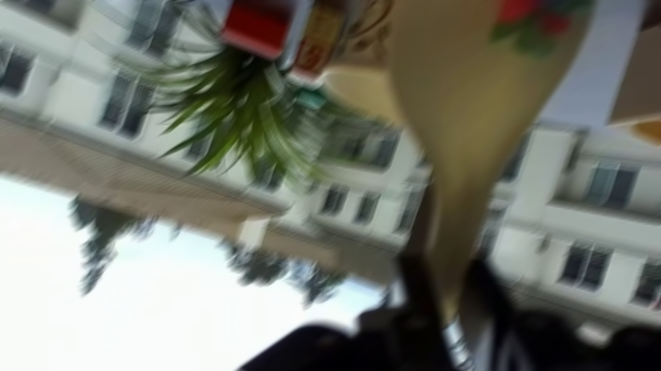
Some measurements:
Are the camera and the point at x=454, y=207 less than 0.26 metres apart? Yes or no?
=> Yes
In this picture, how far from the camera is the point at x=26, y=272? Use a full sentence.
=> Along the camera's viewing axis, the point at x=26, y=272 is 1.821 metres out.
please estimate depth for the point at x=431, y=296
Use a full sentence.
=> The scene depth at the point at x=431, y=296 is 0.140 metres.
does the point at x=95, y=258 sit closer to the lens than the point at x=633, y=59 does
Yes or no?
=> No
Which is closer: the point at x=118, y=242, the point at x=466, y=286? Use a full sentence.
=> Of the point at x=118, y=242 and the point at x=466, y=286, the shallower in depth is the point at x=466, y=286.
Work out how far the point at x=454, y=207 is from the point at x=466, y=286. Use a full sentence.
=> The point at x=454, y=207 and the point at x=466, y=286 are 0.021 metres apart.
